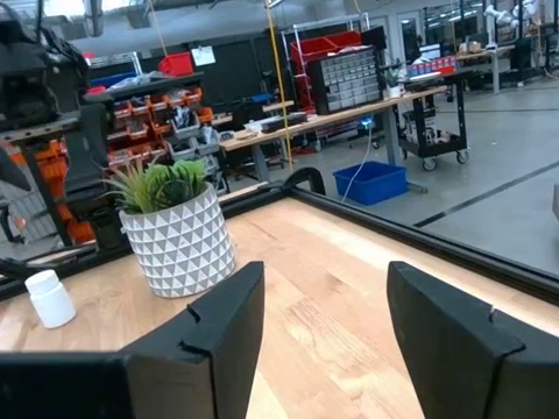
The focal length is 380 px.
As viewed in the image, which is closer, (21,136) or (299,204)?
(21,136)

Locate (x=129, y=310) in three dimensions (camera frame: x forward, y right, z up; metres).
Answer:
(0.507, -0.201, -0.135)

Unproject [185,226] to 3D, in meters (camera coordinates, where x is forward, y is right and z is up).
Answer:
(0.474, -0.117, -0.021)

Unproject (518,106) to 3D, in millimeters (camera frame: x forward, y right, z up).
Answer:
(4572, 2972, 1280)

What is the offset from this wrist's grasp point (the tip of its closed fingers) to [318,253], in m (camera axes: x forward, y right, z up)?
(0.425, 0.042, -0.043)

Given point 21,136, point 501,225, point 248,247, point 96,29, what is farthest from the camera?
point 96,29

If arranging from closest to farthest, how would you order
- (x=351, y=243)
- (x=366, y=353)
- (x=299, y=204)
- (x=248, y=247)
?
(x=366, y=353)
(x=351, y=243)
(x=248, y=247)
(x=299, y=204)

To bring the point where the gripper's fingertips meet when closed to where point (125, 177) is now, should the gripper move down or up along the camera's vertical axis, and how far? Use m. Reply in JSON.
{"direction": "up", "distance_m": 0.059}

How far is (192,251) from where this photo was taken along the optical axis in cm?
48.6

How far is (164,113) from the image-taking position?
2.112m

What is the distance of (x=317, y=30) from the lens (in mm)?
4412

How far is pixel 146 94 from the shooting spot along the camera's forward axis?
2.080 meters

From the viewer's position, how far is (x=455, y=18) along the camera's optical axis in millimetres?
4529

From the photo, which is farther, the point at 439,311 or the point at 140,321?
the point at 140,321

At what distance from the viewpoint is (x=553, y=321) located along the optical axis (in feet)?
1.017

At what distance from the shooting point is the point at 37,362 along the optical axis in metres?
0.035

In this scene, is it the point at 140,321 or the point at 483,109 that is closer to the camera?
the point at 140,321

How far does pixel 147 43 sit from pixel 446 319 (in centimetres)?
501.3

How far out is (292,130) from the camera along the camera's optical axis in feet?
7.758

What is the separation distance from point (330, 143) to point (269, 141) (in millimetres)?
2281

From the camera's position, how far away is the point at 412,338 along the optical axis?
0.087 m

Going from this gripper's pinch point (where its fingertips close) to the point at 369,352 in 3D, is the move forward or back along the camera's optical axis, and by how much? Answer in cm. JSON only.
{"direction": "forward", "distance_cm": 22.1}

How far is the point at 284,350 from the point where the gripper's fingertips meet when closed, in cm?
27.5

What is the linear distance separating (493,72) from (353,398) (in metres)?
5.589

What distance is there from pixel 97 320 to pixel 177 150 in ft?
5.939

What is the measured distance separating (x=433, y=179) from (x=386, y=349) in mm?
2889

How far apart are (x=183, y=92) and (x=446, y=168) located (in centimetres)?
223.1
